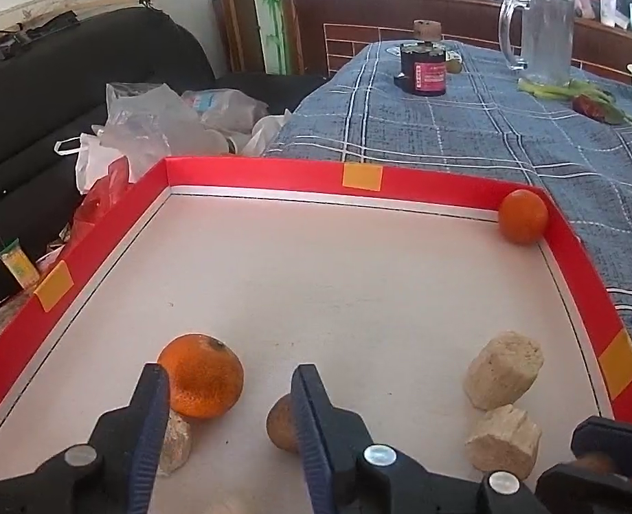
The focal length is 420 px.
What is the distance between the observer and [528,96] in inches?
19.17

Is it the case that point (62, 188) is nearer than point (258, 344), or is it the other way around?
point (258, 344)

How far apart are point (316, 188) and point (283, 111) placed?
0.863 m

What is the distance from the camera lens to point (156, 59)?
3.546 ft

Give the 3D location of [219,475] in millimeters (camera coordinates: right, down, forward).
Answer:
(-30, 75, 128)

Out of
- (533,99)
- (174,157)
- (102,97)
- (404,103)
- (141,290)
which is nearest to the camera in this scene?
(141,290)

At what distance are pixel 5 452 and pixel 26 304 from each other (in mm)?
66

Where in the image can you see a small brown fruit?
[283,422]

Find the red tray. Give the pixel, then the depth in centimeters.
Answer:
[372,176], 26.5 centimeters

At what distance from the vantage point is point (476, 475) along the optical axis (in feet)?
0.428

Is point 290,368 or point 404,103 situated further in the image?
point 404,103

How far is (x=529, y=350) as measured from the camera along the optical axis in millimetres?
147

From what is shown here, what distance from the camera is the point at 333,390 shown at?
0.161 m

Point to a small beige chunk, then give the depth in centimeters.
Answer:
[176,444], 12.3 centimeters

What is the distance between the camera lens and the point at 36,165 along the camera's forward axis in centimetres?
78.6

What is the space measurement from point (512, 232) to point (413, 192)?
0.069 m

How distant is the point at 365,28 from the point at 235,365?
1.229m

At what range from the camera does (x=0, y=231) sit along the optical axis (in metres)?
0.703

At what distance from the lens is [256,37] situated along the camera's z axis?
1.453m

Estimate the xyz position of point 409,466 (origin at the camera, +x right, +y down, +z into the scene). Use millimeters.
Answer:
(21, 42, 78)
